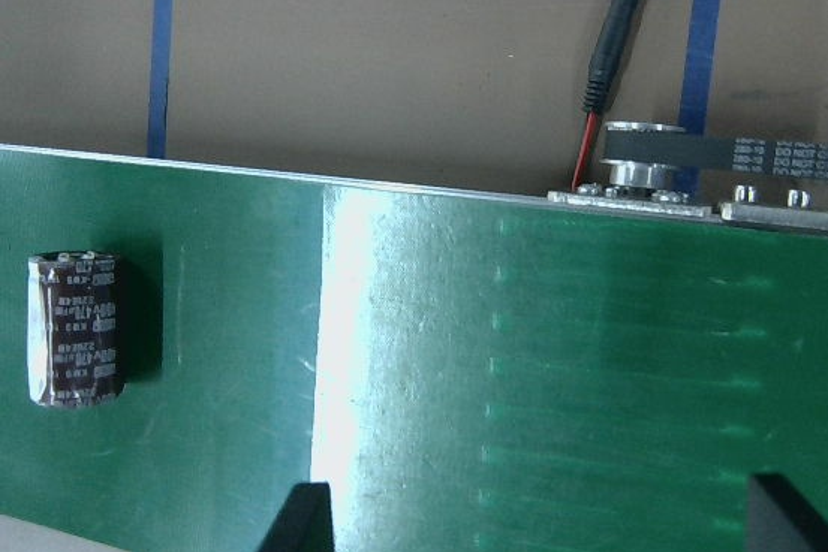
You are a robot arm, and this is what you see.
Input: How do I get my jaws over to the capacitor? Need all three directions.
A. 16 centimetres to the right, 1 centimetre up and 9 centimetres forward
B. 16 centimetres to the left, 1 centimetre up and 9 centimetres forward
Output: B. 16 centimetres to the left, 1 centimetre up and 9 centimetres forward
